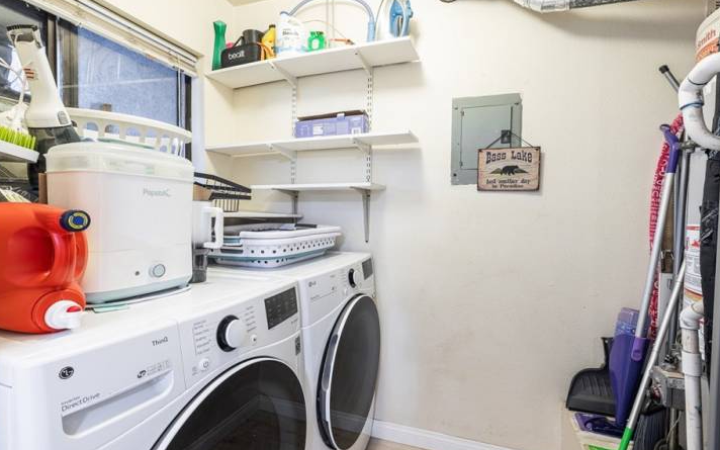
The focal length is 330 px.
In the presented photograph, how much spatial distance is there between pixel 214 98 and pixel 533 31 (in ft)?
5.69

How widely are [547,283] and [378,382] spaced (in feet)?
3.36

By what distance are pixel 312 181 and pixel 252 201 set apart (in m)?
0.43

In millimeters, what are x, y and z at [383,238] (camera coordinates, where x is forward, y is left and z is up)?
(1808, -130, -74)

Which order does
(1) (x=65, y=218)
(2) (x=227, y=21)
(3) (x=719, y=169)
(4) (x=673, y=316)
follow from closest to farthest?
(1) (x=65, y=218)
(3) (x=719, y=169)
(4) (x=673, y=316)
(2) (x=227, y=21)

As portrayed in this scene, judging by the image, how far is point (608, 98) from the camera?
1473 millimetres

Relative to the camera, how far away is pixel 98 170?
696mm

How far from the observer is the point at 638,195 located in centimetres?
144

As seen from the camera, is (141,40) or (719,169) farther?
(141,40)

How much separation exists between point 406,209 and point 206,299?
46.6 inches

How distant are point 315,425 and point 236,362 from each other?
1.56 feet

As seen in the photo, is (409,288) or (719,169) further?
(409,288)

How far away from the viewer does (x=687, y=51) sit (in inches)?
54.1

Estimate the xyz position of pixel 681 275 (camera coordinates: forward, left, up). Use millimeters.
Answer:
(1134, -1107, -176)

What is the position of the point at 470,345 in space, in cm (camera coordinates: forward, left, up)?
(168, -56, -62)

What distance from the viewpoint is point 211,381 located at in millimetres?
679

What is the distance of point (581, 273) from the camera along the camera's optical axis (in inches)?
59.7

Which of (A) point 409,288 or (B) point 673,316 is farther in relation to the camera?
(A) point 409,288

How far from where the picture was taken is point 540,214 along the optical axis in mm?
1567

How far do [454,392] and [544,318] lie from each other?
59cm

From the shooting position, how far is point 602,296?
4.89ft

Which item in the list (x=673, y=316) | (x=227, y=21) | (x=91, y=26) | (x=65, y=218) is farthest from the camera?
(x=227, y=21)

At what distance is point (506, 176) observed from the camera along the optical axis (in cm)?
160
